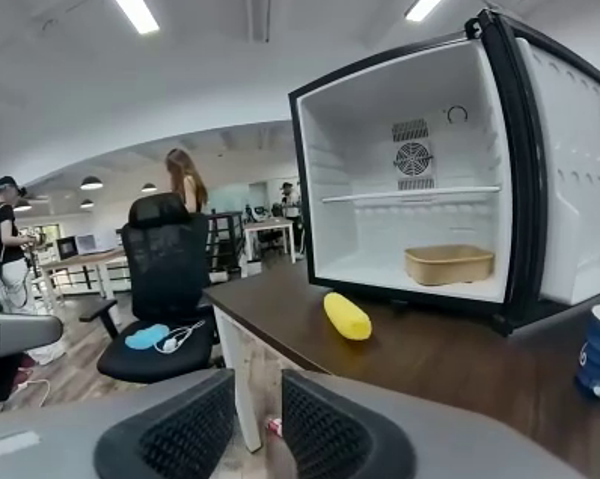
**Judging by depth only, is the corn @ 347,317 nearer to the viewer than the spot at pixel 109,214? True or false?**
True.

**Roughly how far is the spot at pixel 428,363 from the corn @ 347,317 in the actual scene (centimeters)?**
Around 13.6 centimetres.

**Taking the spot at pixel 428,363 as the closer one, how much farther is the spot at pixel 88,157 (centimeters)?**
Around 201.1 centimetres.

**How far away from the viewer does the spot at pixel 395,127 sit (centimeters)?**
Around 57.1 centimetres.

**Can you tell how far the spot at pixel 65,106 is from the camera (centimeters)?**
Around 199.3 centimetres.

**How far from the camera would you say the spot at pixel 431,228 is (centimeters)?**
Around 56.5 centimetres.

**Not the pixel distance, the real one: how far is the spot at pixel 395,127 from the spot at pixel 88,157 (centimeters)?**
Around 371.4 centimetres.

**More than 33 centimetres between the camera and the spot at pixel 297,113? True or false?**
True.

